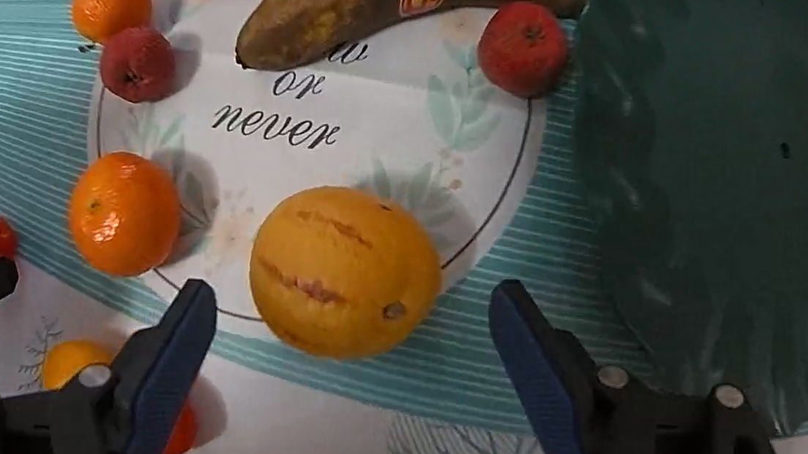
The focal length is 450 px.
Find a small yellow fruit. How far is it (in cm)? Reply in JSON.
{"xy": [344, 271], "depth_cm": 10.7}
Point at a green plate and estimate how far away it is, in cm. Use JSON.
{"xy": [701, 64], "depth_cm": 14.6}
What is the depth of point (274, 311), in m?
0.11
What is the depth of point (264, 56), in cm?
16.2
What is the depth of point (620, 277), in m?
0.12
